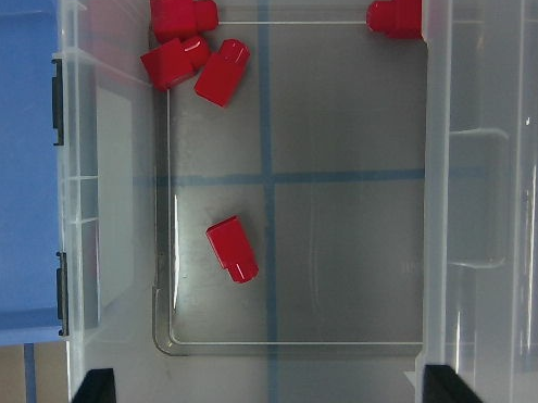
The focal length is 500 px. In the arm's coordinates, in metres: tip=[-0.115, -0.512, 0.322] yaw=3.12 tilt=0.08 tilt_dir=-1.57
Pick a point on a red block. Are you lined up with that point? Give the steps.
Red block: at (235, 253)
Going straight down, the gripper lands at: (244, 252)
Offset right in the picture ≈ -0.009 m
Offset up in the picture ≈ 0.000 m
Picture right, in the arm's axes = (cos(yaw), sin(yaw)) = (cos(3.12), sin(3.12)) = (-1.000, 0.022)
Picture up, in the arm's axes = (-sin(yaw), cos(yaw)) = (-0.022, -1.000)
Move = offset right * picture right + offset up * picture up = -0.009 * (-1.000, 0.022) + 0.000 * (-0.022, -1.000) = (0.009, 0.000) m
Goal = tip + move = (-0.115, -0.512) + (0.009, 0.000) = (-0.106, -0.512) m
Distance to move = sqrt(0.009^2 + 0.000^2) = 0.009 m
Lined up (within 0.02 m)? 0.009 < 0.02, so yes
